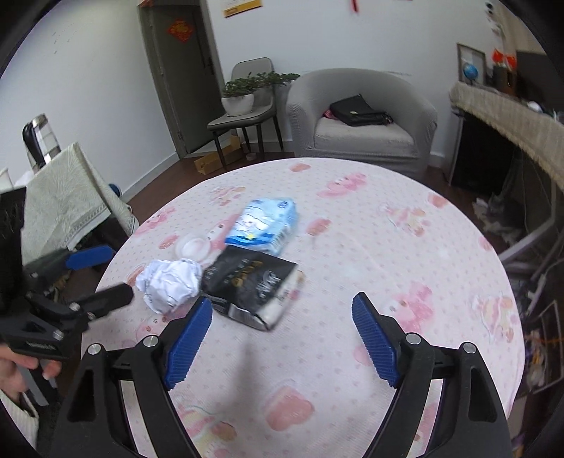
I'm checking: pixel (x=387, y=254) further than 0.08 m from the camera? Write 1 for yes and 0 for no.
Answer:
1
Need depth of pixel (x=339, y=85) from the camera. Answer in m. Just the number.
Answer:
1.063
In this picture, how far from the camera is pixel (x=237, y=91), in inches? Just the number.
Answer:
41.3
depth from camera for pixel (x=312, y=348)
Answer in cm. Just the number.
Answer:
13.7
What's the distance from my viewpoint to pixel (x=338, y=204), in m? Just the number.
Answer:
0.248
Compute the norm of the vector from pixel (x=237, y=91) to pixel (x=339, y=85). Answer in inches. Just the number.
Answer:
24.5
